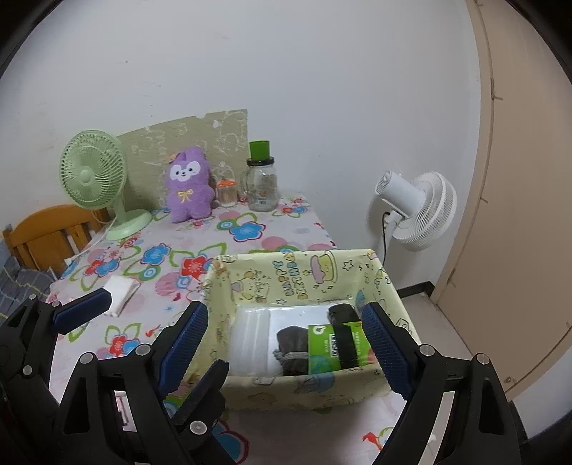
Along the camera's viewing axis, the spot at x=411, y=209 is 622mm out.
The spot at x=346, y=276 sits 272mm from the camera.
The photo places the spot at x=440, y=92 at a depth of 566mm.
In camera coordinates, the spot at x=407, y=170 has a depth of 750mm.
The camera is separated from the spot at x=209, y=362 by 177mm.
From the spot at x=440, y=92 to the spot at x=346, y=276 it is 927mm.
